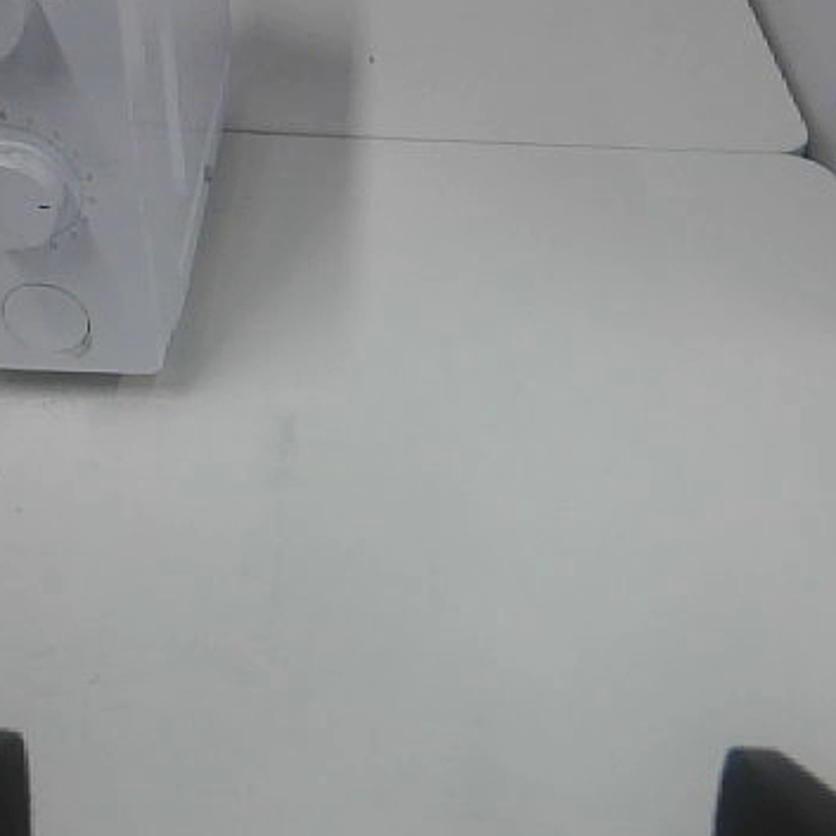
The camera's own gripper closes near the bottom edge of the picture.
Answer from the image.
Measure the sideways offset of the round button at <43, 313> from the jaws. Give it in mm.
left: 132mm
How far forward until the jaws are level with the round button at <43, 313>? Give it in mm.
approximately 389mm
